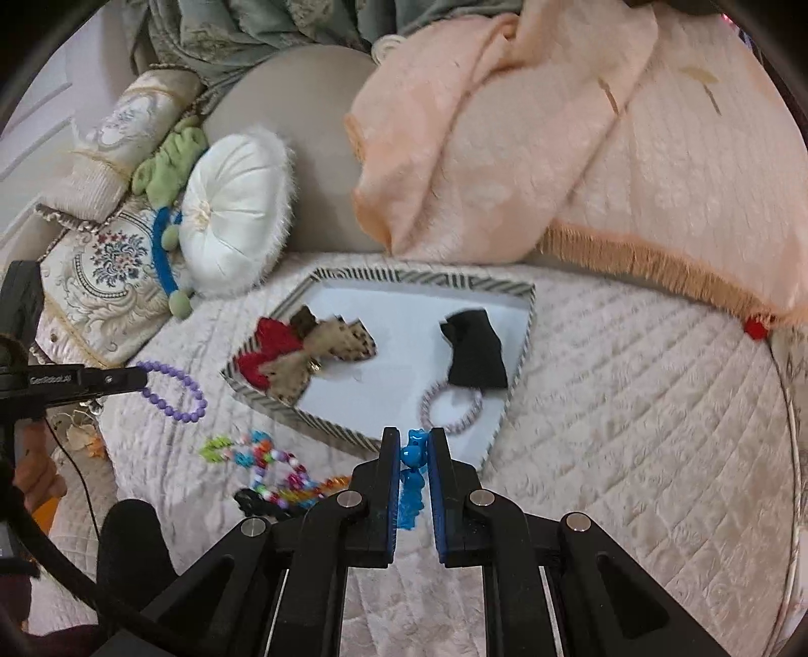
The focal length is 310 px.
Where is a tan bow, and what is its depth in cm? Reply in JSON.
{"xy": [341, 340], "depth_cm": 32.4}
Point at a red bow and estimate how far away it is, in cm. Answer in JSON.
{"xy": [276, 338], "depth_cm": 38.0}
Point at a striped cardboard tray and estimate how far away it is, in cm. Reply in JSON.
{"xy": [352, 400], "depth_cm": 31.3}
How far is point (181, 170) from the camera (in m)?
0.593
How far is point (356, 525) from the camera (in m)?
0.071
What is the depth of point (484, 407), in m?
0.272
